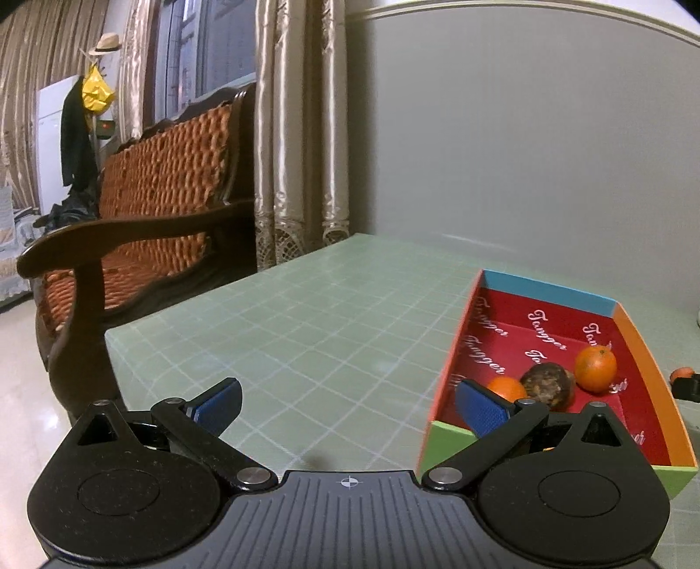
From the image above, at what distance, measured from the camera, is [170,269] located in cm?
91.2

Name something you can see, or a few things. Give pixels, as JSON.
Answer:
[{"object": "wooden bench", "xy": [144, 210]}]

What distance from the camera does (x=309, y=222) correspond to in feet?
2.351

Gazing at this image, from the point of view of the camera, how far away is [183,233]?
2.049 ft

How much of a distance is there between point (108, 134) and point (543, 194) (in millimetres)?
2510

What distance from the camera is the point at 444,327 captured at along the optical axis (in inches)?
13.14

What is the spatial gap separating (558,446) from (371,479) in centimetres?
4.7

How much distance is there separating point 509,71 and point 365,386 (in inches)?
23.97

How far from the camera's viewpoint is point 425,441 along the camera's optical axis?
0.145 m

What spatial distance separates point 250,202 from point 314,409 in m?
0.641

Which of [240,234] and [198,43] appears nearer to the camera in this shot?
[240,234]

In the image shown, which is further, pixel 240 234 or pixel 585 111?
pixel 240 234

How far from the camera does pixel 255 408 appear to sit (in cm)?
22.1

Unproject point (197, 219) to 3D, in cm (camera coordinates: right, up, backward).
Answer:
(-33.1, 18.2, -64.4)

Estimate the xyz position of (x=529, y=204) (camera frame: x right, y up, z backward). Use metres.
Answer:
(0.334, 0.183, -0.523)

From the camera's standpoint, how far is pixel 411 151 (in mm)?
630

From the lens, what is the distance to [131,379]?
253 millimetres

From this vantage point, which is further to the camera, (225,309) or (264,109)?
(264,109)
